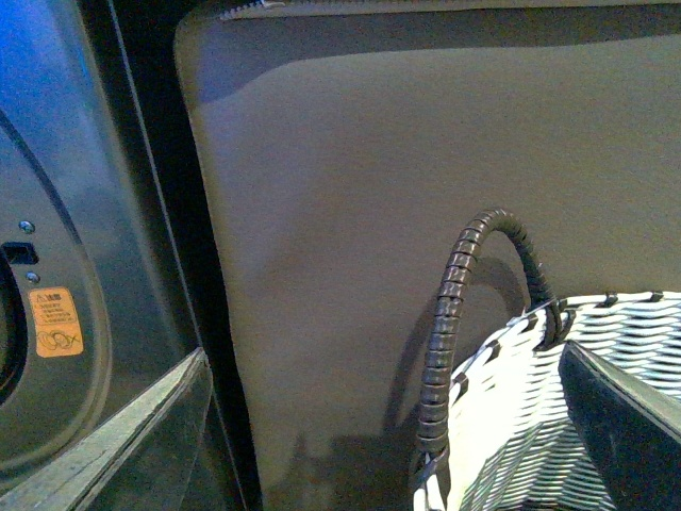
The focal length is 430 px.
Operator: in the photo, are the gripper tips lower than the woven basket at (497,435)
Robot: no
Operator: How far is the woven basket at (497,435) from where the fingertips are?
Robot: 8.8 in
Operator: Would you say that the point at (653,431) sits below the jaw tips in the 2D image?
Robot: yes
